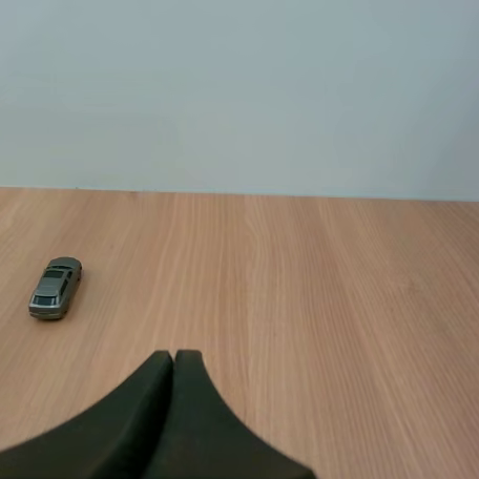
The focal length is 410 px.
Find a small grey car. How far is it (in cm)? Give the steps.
Location: (54, 293)
Edge pixels: (39, 281), (72, 295)
Size in the image = √((72 − 39)² + (295 − 281)²) = 36 px
True size ≈ 2.6 cm
Distance from the camera = focal length × true size / size in the image = 410 × 2.6 / 36 = 29.6 cm
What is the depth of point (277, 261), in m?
0.379
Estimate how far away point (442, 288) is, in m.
0.350
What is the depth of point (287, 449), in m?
0.229
